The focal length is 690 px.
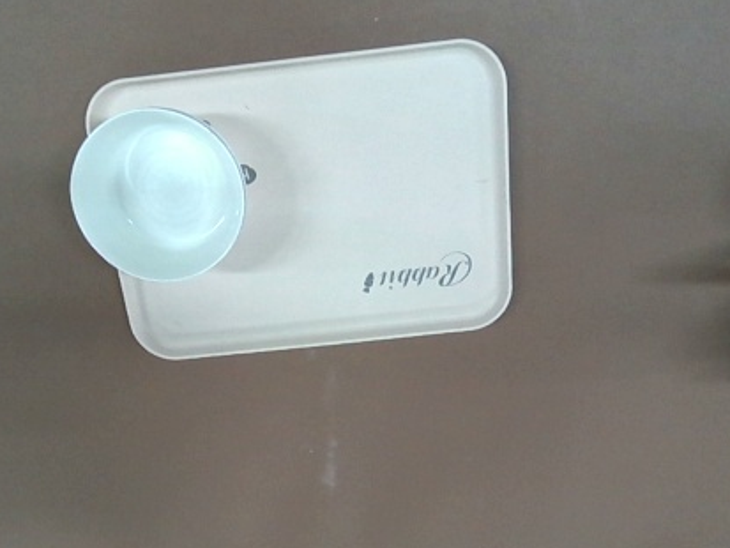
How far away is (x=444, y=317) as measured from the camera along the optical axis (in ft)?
1.84

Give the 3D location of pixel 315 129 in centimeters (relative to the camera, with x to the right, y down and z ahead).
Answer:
(-3.7, -10.6, 51.4)

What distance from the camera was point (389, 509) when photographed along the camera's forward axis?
0.62 metres

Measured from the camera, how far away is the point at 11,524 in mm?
608

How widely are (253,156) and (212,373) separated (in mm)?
186

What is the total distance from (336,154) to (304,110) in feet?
0.13

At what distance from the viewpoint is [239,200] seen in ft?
1.56

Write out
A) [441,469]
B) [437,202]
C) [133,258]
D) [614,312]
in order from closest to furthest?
[133,258], [437,202], [614,312], [441,469]

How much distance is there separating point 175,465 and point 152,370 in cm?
9.5

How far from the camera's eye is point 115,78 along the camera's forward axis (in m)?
0.50

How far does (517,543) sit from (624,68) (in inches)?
16.55

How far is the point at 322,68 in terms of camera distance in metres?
0.50

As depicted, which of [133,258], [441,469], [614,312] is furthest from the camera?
[441,469]

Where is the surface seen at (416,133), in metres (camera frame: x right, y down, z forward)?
(0.037, -0.104, 0.518)

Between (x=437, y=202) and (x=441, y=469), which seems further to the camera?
(x=441, y=469)

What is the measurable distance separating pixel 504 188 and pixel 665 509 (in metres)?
0.34

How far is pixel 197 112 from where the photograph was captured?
50.6 cm

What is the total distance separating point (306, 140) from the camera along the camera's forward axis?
51.6 cm

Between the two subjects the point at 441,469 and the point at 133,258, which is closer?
the point at 133,258

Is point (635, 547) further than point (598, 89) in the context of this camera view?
Yes

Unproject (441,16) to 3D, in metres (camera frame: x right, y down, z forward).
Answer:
(0.053, -0.181, 0.496)

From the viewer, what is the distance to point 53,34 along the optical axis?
1.599 feet

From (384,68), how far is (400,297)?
6.94 inches
